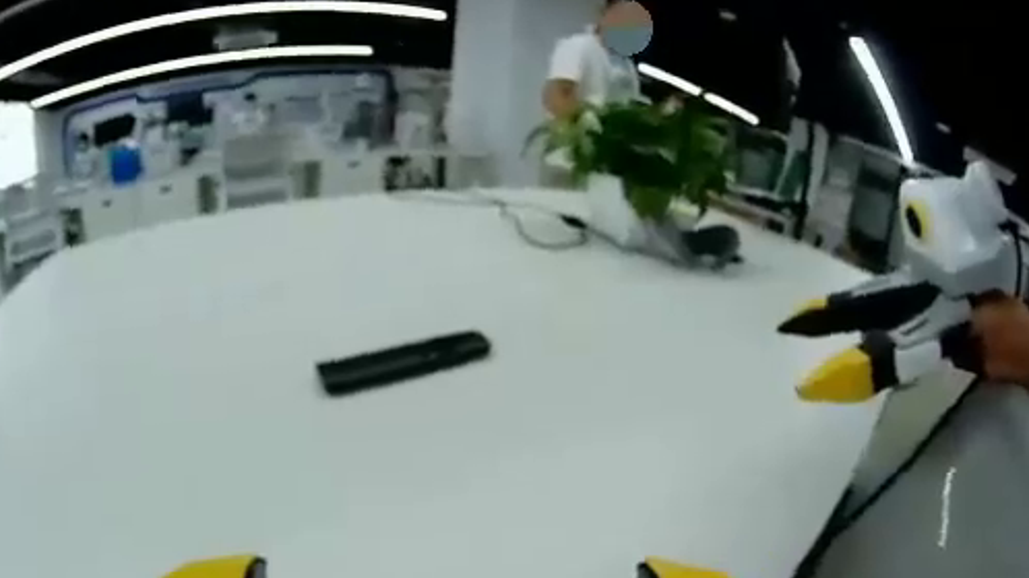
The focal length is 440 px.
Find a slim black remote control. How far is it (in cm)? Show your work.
Pixel: (403, 362)
Edge pixels: (320, 382), (490, 344)
Size in the image = sqrt((490 - 320)^2 + (382 - 344)^2) = 174 px
Real size: about 15.0 cm
Distance = focal length * real size / size in the image = 440 * 15.0 / 174 = 37.9 cm
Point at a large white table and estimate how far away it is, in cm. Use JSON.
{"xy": [186, 453], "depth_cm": 25.2}
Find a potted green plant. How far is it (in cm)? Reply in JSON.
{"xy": [651, 153], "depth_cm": 63.0}
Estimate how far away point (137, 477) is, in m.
0.23
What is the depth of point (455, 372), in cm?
36.4
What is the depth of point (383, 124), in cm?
356.2
